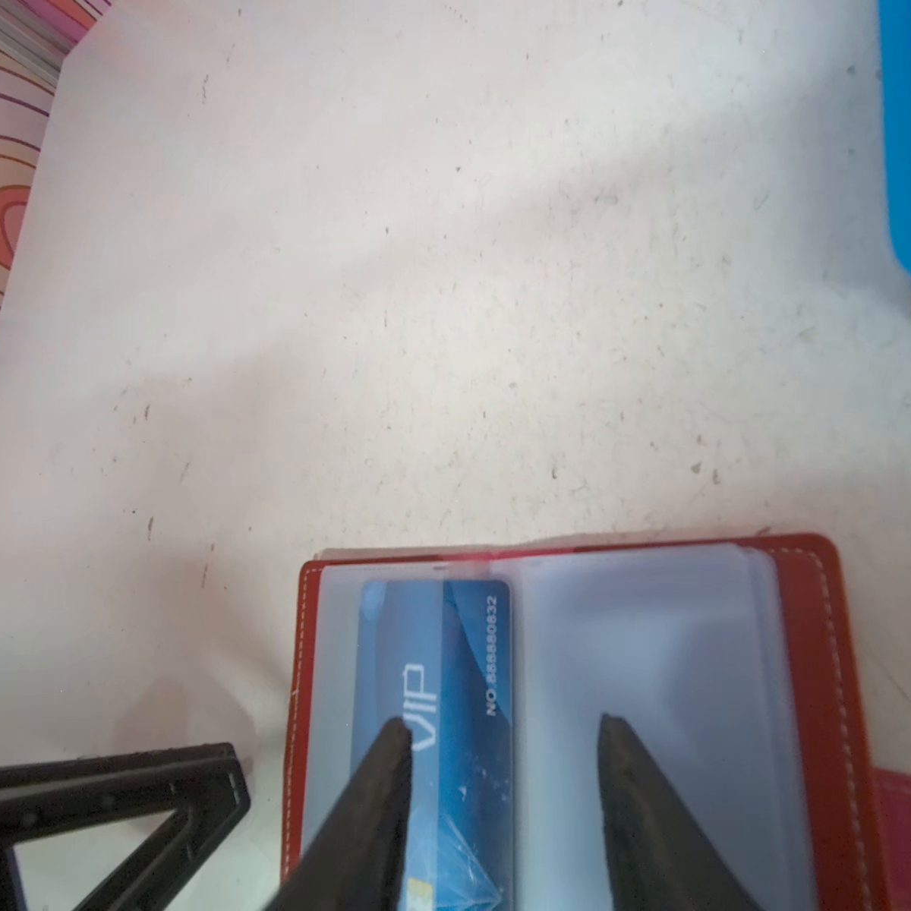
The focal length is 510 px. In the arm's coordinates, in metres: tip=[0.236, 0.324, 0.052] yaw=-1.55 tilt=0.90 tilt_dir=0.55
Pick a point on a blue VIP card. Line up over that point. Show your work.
Blue VIP card: pixel (430, 631)
Going straight down, the gripper lands at: (564, 714)
Error right in the image ≈ -0.040 m
Error up in the image ≈ 0.017 m
Image right, in the arm's axes = (cos(yaw), sin(yaw)) = (cos(-1.55), sin(-1.55)) = (0.021, -1.000)
Image up, in the arm's axes = (-sin(yaw), cos(yaw)) = (1.000, 0.021)
Move = error right × image right + error up × image up = -0.040 × (0.021, -1.000) + 0.017 × (1.000, 0.021) = (0.016, 0.040) m
Target = tip + move = (0.236, 0.324) + (0.016, 0.040) = (0.252, 0.364) m
Distance to move = √(0.016² + 0.040²) = 0.043 m
Lined up to begin with (within 0.02 m)? 0.043 ≥ 0.02, so no
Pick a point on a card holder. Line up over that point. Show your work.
Card holder: pixel (824, 670)
Going straight down, the gripper lands at: (564, 714)
Error right in the image ≈ 0.054 m
Error up in the image ≈ 0.012 m
Image right, in the arm's axes = (cos(yaw), sin(yaw)) = (cos(-1.55), sin(-1.55)) = (0.021, -1.000)
Image up, in the arm's axes = (-sin(yaw), cos(yaw)) = (1.000, 0.021)
Move = error right × image right + error up × image up = 0.054 × (0.021, -1.000) + 0.012 × (1.000, 0.021) = (0.013, -0.054) m
Target = tip + move = (0.236, 0.324) + (0.013, -0.054) = (0.249, 0.270) m
Distance to move = √(0.013² + (-0.054)²) = 0.056 m
Lined up to begin with (within 0.02 m)? 0.056 ≥ 0.02, so no
